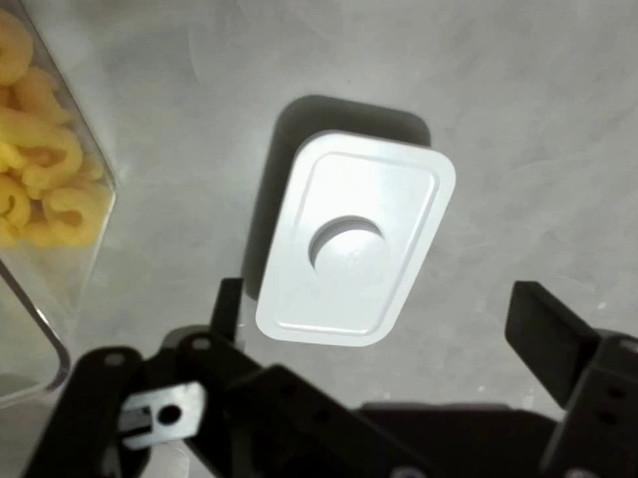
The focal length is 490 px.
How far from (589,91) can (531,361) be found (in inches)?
10.05

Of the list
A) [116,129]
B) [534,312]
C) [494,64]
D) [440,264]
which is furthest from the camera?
[440,264]

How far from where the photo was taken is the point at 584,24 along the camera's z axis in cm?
31.1

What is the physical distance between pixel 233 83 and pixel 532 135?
0.673 feet

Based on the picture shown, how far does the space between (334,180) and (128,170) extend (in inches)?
5.16

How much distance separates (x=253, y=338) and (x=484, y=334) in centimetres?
20.3

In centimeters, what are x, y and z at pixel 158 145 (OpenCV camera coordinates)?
(-10.0, -5.9, 29.9)

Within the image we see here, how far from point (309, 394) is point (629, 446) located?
0.051 m

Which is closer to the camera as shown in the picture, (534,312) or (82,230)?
(534,312)

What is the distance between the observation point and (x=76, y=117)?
0.897 feet

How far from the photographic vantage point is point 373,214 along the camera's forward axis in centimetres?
31.5

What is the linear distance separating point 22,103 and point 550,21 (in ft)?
0.994

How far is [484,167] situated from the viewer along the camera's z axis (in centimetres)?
34.9

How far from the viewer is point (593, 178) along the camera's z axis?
1.213ft

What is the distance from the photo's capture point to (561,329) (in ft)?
0.439

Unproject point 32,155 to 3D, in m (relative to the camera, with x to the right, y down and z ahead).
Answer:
(-0.148, -0.044, 0.245)

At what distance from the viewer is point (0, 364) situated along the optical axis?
1.215 ft

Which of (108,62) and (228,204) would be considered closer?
(108,62)

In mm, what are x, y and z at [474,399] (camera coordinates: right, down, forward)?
(151, 158, 487)

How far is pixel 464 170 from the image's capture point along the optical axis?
1.142 ft

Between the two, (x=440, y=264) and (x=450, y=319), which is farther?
(x=450, y=319)

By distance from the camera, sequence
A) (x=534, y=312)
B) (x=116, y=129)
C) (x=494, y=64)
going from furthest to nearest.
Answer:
1. (x=494, y=64)
2. (x=116, y=129)
3. (x=534, y=312)

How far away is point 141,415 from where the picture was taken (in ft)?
0.347
